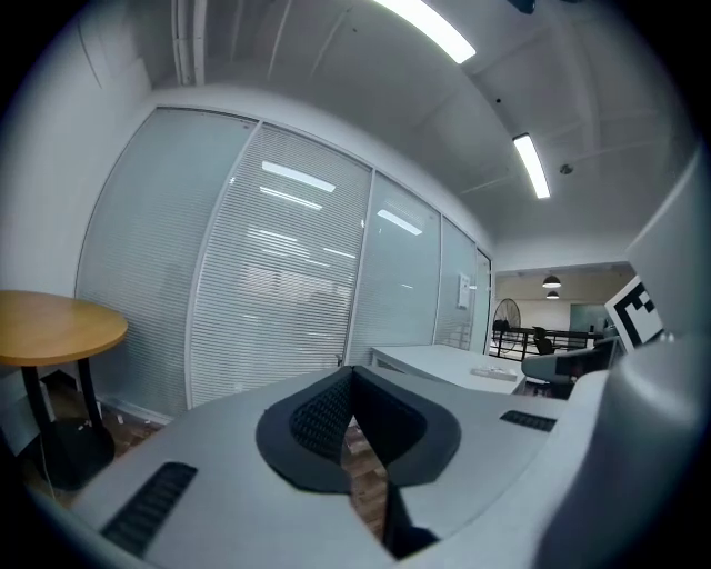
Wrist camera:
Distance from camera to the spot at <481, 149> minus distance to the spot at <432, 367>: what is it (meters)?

0.55

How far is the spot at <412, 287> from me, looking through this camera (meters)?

1.43

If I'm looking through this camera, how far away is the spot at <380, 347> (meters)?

1.24

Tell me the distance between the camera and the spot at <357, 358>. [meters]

1.16

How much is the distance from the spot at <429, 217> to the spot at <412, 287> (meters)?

0.79

